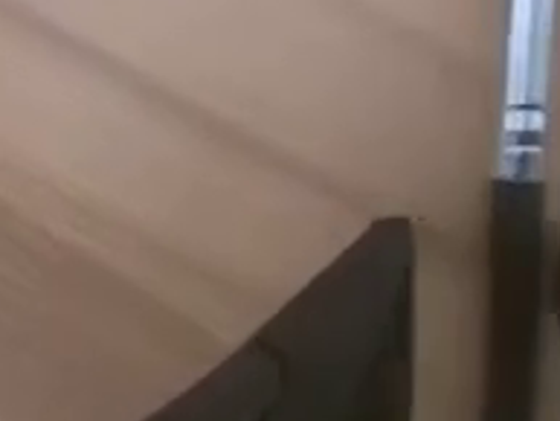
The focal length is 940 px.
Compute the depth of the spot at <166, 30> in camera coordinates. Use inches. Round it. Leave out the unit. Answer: 5
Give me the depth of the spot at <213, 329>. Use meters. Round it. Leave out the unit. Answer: 0.12
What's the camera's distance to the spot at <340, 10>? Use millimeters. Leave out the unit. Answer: 109
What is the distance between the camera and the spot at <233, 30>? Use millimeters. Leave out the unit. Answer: 113
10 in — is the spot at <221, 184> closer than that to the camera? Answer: yes
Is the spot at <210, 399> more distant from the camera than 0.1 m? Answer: no
